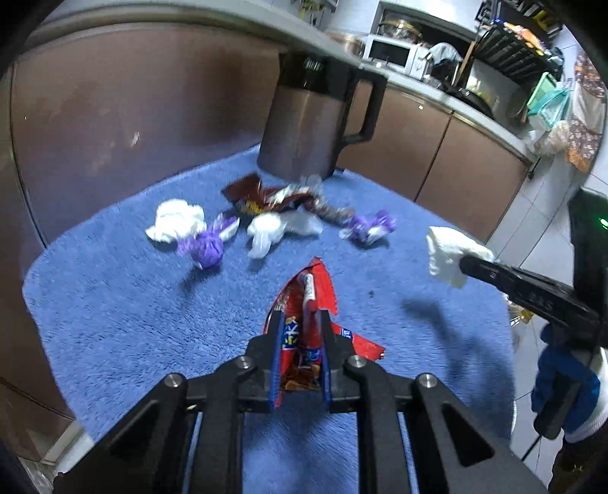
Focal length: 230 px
If I drew a straight line from the brown wrapper seen at 266,196 to the red snack wrapper seen at 310,293, how long would it be in millimeters? A rough figure will do. Return JSON. Answer: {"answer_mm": 181}
How much distance lies between the blue towel seen at 114,312 and the white tissue wad seen at 177,220, point to point in millimeters? A rough figure will do. Return JSON. Answer: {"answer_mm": 117}
Distance of the white tissue wad seen at 177,220 from the lens in millimeters? A rough figure will do. Return JSON. Answer: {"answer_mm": 224}
what is distance of the brown wrapper seen at 266,196 to the camera
Give it in millimeters. A rough figure will do. Return JSON. Answer: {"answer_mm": 269}
camera to the black handle seen at 376,104 distance pls
Give it in millimeters. A rough figure will do. Return JSON. Answer: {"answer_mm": 344}
Tell me which of the red snack wrapper seen at 310,293 and the purple wrapper seen at 207,247 sits nearer to the lens. Return JSON. Answer: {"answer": "red snack wrapper"}
